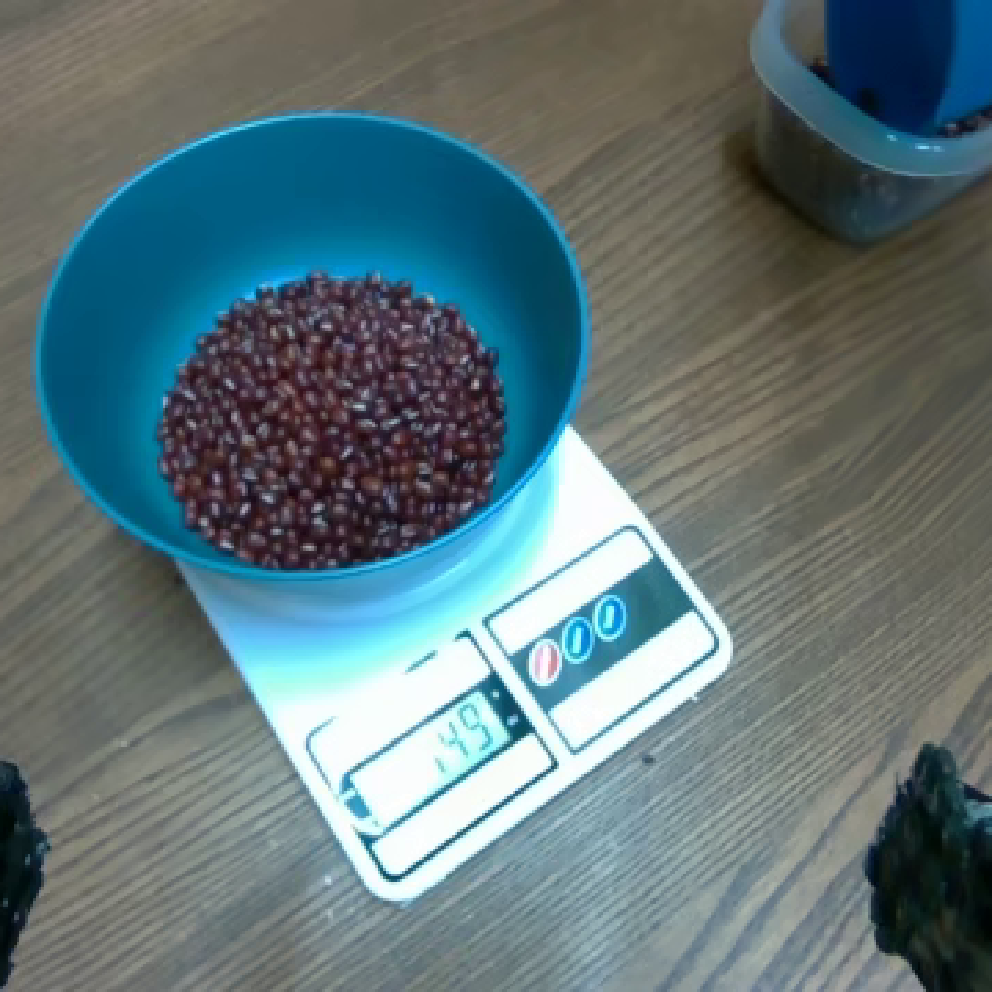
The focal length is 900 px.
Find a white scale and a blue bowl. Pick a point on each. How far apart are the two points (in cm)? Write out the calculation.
White scale: at (456, 687), depth ≈ 30.9 cm
Blue bowl: at (351, 194), depth ≈ 32.6 cm
Gap across the image ≈ 18.0 cm
Depth gap = 32.6 − 30.9 = 1.7 cm
Straight-line distance = √(gap across the image² + depth gap²) = √(18.0² + 1.7²) = 18.1 cm
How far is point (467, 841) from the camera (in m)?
0.293
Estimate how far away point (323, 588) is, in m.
0.312
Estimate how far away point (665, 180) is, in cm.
43.0
